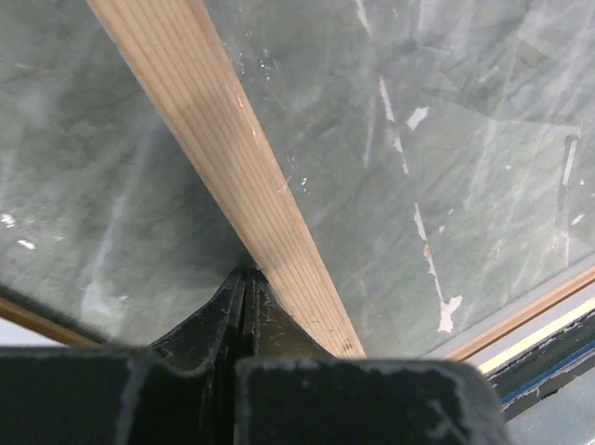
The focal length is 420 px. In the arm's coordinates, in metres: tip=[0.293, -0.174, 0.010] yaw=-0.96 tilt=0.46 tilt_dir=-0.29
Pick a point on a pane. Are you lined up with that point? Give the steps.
Pane: pixel (467, 113)
Spot straight below the gripper: (247, 272)
Gap right in the picture ≈ 0.082 m
Gap up in the picture ≈ 0.050 m
Picture right, in the arm's axes = (cos(yaw), sin(yaw)) = (cos(-0.96), sin(-0.96)) = (0.574, -0.819)
Picture up, in the arm's axes = (-sin(yaw), cos(yaw)) = (0.819, 0.574)
Move = gap right × picture right + gap up × picture up = 0.082 × (0.574, -0.819) + 0.050 × (0.819, 0.574) = (0.088, -0.038) m
Target = tip + move = (0.293, -0.174) + (0.088, -0.038) = (0.381, -0.212) m
Distance to move = √(0.088² + (-0.038)²) = 0.096 m
Lined up (within 0.02 m)? 0.096 ≥ 0.02, so no
